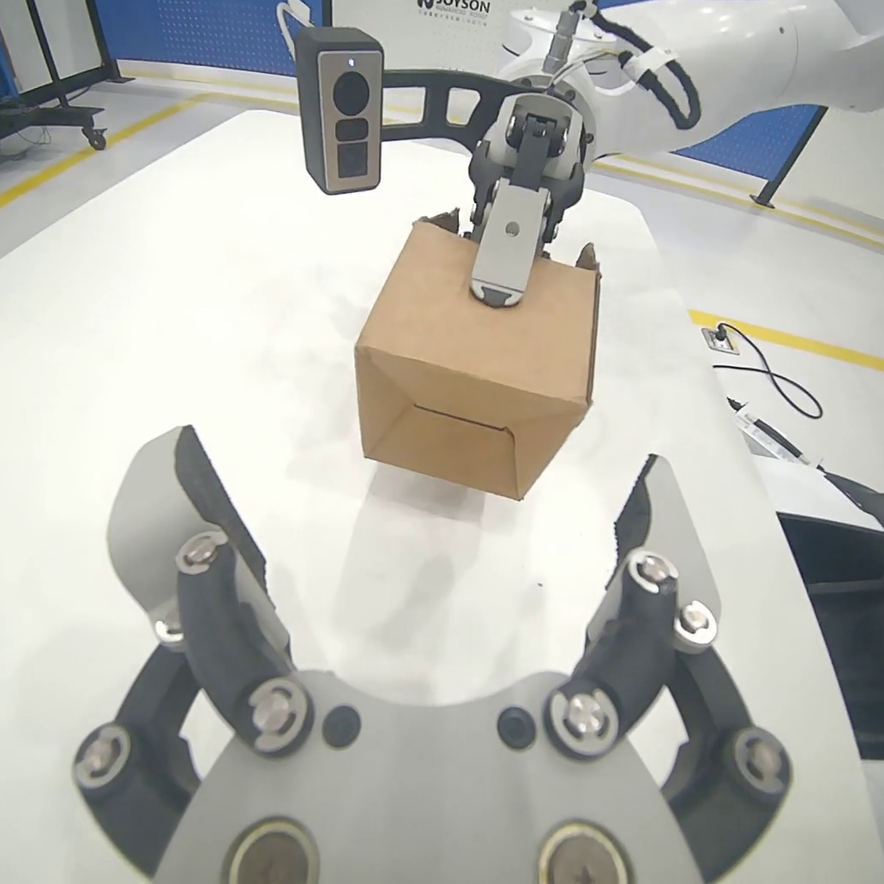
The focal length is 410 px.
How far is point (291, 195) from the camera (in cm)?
42.8
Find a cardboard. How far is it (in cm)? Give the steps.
Pixel: (472, 394)
Edge pixels: (362, 330), (591, 395)
Size in pixels = √((591 − 362)² + (395 − 330)²) = 238 px
Physical size ≈ 8.0 cm
Distance = focal length × physical size ÷ size in pixels = 410 × 8.0 ÷ 238 = 13.8 cm
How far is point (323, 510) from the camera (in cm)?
21.6
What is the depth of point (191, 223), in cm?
36.4
